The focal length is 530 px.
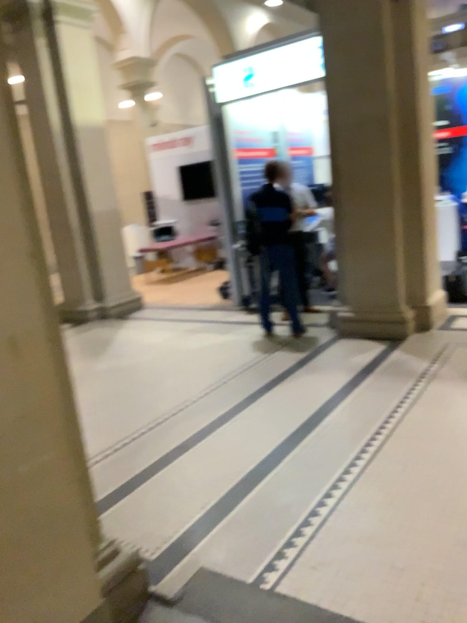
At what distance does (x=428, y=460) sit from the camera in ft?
9.06

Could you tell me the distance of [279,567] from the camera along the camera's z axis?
2.11 m

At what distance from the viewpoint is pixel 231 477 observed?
9.28ft

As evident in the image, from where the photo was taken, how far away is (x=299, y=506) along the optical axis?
8.18 ft

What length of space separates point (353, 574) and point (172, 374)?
2820 millimetres

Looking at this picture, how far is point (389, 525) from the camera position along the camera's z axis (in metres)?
2.27

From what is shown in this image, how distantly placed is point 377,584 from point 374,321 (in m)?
3.06

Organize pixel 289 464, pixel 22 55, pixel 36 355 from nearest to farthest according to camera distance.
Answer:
pixel 36 355
pixel 22 55
pixel 289 464

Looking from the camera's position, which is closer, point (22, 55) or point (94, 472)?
point (22, 55)

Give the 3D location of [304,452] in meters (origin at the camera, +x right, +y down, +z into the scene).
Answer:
(0.41, 0.84, 2.99)

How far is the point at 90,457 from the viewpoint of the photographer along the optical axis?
3.21 meters

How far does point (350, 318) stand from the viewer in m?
4.95

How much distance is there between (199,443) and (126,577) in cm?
133

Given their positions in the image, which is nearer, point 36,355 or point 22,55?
point 36,355

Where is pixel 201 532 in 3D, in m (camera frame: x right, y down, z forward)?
(-0.14, 1.03, 2.38)

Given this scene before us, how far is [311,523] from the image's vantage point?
2.35 metres

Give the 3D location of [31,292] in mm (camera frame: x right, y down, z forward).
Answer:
(-580, -36, 1521)

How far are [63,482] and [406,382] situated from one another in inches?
112

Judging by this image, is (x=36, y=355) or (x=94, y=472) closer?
(x=36, y=355)

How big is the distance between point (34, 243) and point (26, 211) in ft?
0.31

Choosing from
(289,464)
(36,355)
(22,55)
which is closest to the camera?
(36,355)

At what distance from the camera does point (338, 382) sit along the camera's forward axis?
13.1 feet

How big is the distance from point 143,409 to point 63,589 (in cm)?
229
